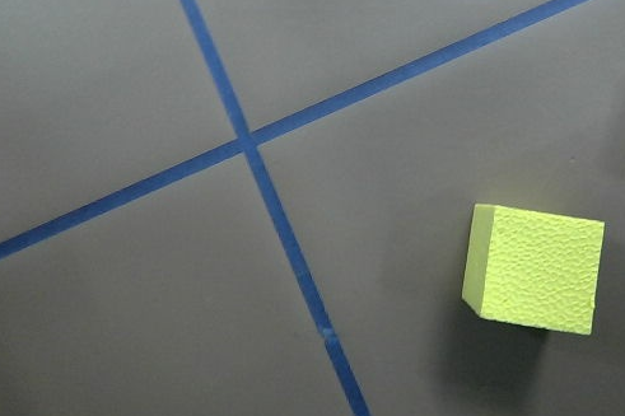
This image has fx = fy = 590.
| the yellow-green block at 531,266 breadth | 7.4cm |
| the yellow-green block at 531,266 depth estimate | 31.9cm |
